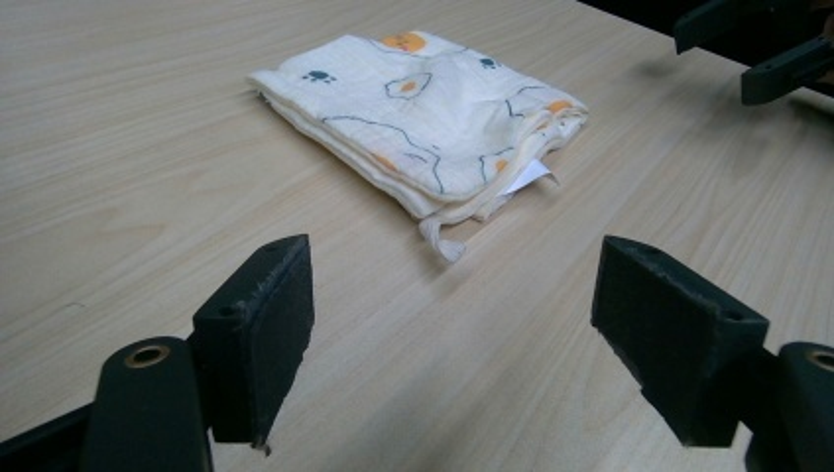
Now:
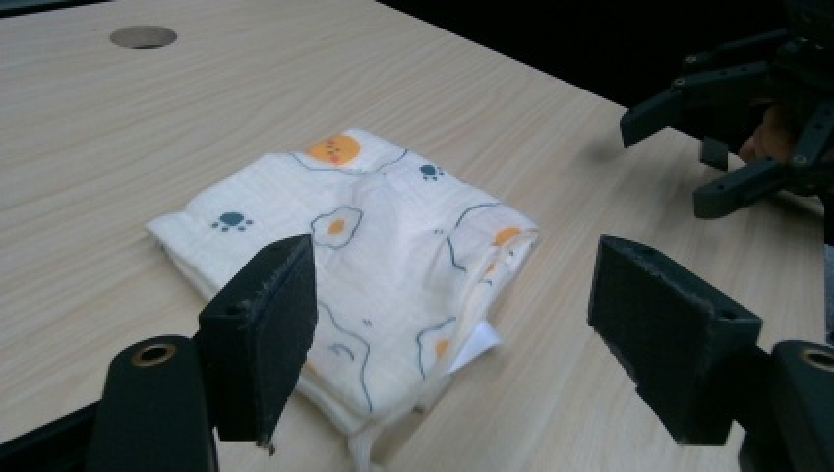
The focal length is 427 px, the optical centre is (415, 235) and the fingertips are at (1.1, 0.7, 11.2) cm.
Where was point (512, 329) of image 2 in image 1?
[563, 178]
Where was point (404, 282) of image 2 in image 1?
[467, 129]
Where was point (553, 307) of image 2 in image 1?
[599, 170]
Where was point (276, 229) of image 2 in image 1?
[356, 85]
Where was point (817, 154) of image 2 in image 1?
out of view
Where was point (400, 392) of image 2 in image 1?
[467, 185]
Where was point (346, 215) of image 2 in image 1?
[416, 78]
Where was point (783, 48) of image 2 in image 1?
out of view
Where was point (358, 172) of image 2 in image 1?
[425, 56]
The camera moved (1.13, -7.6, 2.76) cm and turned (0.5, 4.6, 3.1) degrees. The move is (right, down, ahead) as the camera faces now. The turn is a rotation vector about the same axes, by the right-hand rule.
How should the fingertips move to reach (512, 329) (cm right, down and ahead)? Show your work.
Match in image 1: (563, 178)
Lens distortion: small
Corrected for the turn = (563, 178) rotated by (-0.5, -4.6, -3.1) degrees = (522, 176)
Shift in y = 176 - 329 = -153 px
Pixels from centre = 176 - 235 = -59 px
Depth = (focal length × move down - pixels from centre × move ahead) / shift = (427 × (-7.6) - (-59) × 2.76) / (-153) = (-3245.2 - (-162.84)) / (-153) = -3082.36 / (-153) = 20.1 cm
Right of the camera = (x - centre x) × depth / focal length = (512 - 415) × 20.1 / 427 = 4.6 cm
Down from the camera = (y - centre y) × depth / focal length = (329 - 235) × 20.1 / 427 = 4.4 cm
Offset = (right, down, depth) - fingertips = (4.6, 4.4, 20.1) - (1.1, 0.7, 11.2) = (3.5, 3.7, 8.9) cm
Would closing now pinch that exact spot? no
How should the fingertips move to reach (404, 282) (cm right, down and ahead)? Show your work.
Match in image 1: (467, 129)
Lens distortion: small
Corrected for the turn = (467, 129) rotated by (-0.5, -4.6, -3.1) degrees = (427, 132)
Shift in y = 132 - 282 = -150 px
Pixels from centre = 132 - 235 = -103 px
Depth = (focal length × move down - pixels from centre × move ahead) / shift = (427 × (-7.6) - (-103) × 2.76) / (-150) = (-3245.2 - (-284.28)) / (-150) = -2960.92 / (-150) = 19.7 cm
Right of the camera = (x - centre x) × depth / focal length = (404 - 415) × 19.7 / 427 = -0.5 cm
Down from the camera = (y - centre y) × depth / focal length = (282 - 235) × 19.7 / 427 = 2.2 cm
Offset = (right, down, depth) - fingertips = (-0.5, 2.2, 19.7) - (1.1, 0.7, 11.2) = (-1.6, 1.5, 8.5) cm
Would closing now pinch that exact spot? no
